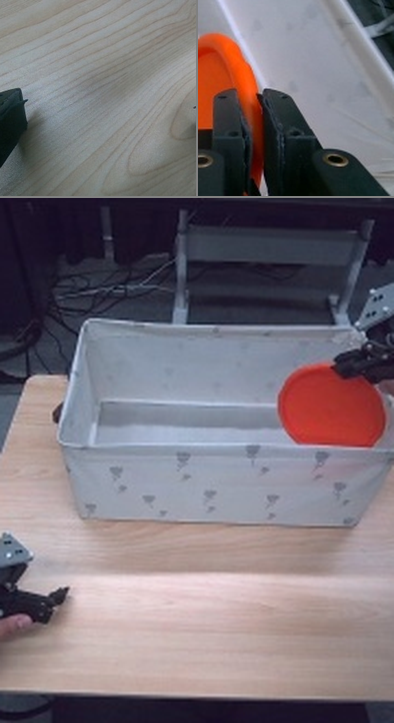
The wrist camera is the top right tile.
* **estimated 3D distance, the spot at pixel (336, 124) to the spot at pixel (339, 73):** 0.065 m
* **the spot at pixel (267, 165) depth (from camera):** 0.092 m
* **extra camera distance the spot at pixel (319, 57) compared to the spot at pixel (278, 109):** 0.260 m
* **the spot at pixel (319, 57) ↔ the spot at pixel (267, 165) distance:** 0.275 m
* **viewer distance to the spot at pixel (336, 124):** 0.371 m
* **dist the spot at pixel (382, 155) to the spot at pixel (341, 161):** 0.273 m
